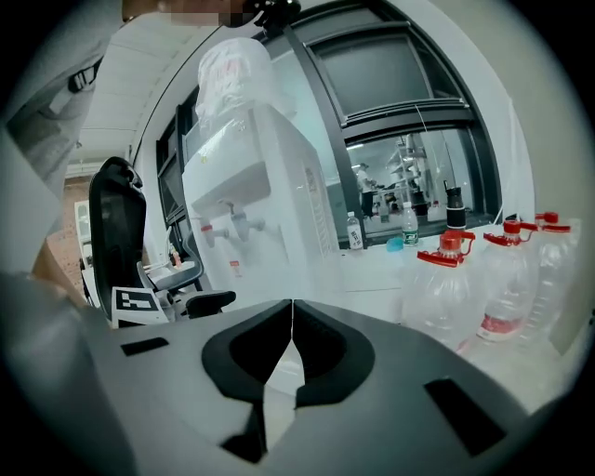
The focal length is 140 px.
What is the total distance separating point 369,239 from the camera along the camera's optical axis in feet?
2.436

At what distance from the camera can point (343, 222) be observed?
0.874 m

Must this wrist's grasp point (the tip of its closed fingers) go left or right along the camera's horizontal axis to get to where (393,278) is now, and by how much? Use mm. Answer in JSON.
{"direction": "right", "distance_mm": 372}

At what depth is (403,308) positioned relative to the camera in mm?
329

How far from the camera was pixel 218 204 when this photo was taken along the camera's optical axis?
0.275 meters

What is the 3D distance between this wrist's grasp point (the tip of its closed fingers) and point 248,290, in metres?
0.237

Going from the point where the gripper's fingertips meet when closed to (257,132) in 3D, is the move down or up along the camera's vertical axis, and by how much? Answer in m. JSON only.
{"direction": "up", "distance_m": 0.207}

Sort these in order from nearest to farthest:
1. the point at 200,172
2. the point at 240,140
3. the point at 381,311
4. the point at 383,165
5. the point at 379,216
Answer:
the point at 240,140 → the point at 200,172 → the point at 381,311 → the point at 383,165 → the point at 379,216

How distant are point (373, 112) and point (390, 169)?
0.379 meters

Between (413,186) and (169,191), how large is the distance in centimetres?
295.9

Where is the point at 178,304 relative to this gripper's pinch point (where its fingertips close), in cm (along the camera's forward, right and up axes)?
(6.3, -18.1, -5.7)

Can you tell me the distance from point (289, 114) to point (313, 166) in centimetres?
79.9

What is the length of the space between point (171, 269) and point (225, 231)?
4.028ft

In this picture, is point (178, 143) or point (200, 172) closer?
point (200, 172)

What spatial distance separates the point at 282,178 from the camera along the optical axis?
0.192 metres

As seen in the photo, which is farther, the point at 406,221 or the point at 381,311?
the point at 406,221

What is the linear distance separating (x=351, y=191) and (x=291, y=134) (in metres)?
0.534

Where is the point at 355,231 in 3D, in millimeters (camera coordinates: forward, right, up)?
(630, 274, 19)

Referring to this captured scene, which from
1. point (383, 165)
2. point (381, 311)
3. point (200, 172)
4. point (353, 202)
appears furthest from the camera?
point (383, 165)

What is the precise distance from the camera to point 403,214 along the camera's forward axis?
18.69 inches

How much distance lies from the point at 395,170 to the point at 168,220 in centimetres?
278.6

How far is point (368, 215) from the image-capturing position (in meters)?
0.908

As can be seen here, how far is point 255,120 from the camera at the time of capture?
0.578ft

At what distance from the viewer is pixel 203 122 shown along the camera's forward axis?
0.932ft

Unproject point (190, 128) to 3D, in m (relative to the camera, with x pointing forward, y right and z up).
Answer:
(1.318, -1.410, 1.405)

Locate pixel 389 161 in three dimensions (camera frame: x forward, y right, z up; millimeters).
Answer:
(759, 599, 481)

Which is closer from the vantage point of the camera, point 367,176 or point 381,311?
point 381,311
